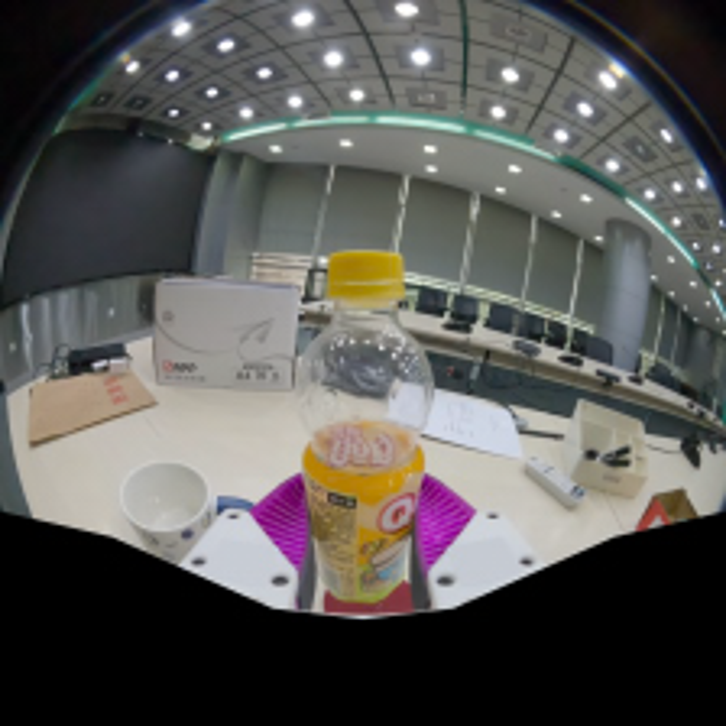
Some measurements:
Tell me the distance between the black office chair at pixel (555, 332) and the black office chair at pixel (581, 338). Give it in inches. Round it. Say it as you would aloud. Thirty-four inches.
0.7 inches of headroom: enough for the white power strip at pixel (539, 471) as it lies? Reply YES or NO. NO.
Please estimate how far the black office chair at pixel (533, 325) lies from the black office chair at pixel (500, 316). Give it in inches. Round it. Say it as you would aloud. Thirty-one inches.
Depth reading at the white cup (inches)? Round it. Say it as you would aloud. Nine inches.
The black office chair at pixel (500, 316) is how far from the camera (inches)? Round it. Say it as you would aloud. One hundred eighty-four inches.
